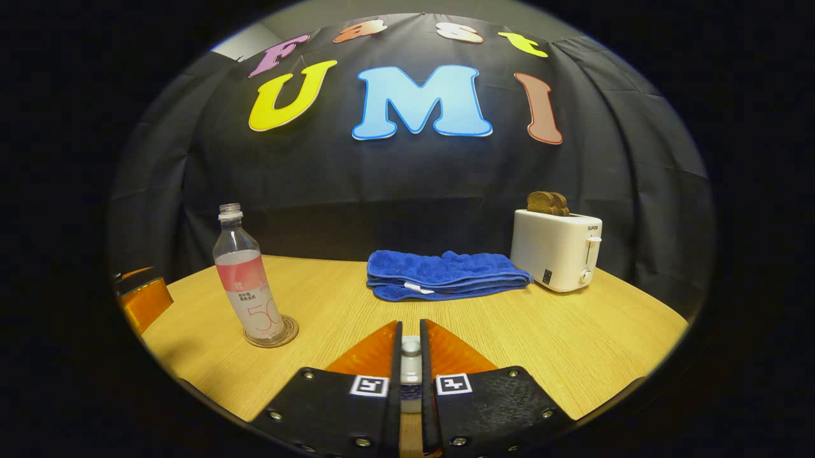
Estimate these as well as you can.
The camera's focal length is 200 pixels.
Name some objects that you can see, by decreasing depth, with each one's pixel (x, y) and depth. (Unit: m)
1. colorful letter cutout: [453, 86]; 0.446 m
2. blue towel: [393, 275]; 0.384 m
3. white toaster: [561, 253]; 0.297 m
4. brown round coaster: [291, 331]; 0.224 m
5. clear plastic bottle: [237, 259]; 0.158 m

